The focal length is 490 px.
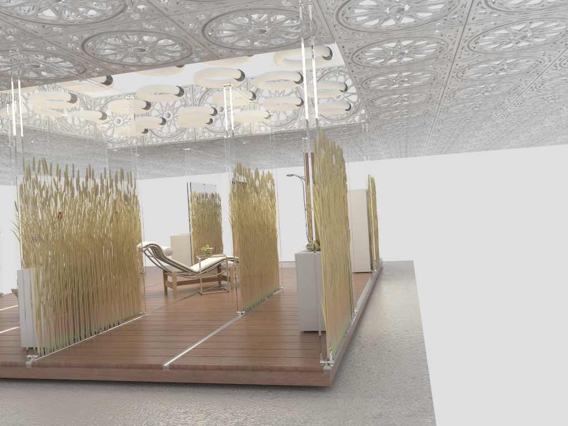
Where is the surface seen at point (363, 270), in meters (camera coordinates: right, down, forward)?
(1.40, 1.02, 8.63)

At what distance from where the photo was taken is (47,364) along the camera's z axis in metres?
4.04

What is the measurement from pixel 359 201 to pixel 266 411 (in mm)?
5846

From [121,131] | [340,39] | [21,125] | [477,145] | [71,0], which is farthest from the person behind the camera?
[477,145]

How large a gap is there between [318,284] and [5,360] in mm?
2780

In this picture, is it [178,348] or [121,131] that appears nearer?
[178,348]

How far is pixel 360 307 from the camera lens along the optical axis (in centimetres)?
579

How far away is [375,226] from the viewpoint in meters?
9.01

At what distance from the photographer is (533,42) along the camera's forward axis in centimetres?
531

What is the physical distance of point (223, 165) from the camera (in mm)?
15512

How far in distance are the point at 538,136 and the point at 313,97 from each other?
11580 mm

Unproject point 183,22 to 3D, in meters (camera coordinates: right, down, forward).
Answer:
(-0.86, -1.64, 4.22)

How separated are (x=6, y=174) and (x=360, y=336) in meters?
13.4

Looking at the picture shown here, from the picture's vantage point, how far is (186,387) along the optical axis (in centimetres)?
371

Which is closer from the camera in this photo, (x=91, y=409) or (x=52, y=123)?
(x=91, y=409)

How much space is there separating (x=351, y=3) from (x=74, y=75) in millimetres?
2742

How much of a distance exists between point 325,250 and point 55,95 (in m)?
2.94

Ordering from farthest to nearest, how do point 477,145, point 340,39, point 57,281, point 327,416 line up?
point 477,145, point 340,39, point 57,281, point 327,416

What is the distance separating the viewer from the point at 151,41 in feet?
15.2

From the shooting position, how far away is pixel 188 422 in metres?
3.07

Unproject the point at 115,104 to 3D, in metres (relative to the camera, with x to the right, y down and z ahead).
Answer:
(-1.87, -1.21, 5.48)

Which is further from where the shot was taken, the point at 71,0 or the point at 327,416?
the point at 71,0

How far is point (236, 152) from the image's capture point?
18.2ft
